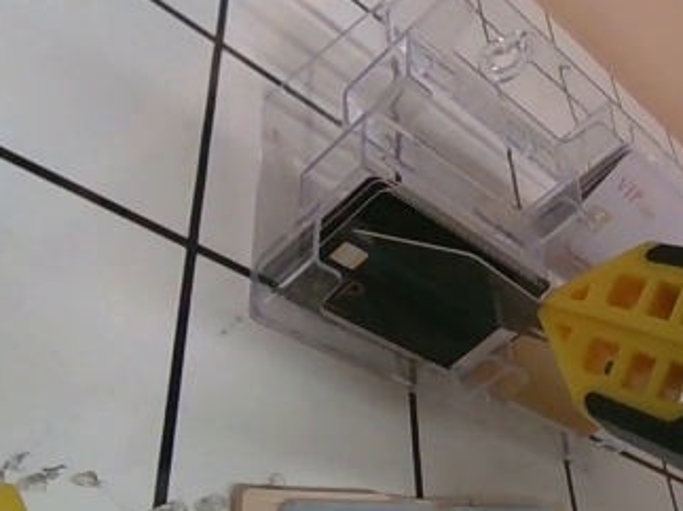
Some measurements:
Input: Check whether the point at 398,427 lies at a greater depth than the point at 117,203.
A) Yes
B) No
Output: A
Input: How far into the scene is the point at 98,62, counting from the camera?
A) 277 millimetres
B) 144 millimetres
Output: A
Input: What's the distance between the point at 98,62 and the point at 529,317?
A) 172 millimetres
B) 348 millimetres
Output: A
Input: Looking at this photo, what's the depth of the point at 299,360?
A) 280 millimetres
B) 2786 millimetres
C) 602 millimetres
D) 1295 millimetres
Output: A
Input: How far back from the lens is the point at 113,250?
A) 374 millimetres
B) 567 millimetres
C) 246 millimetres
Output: C
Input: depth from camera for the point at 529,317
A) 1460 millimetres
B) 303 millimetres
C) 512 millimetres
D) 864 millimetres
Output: B
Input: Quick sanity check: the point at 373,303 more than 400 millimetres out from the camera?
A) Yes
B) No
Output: B
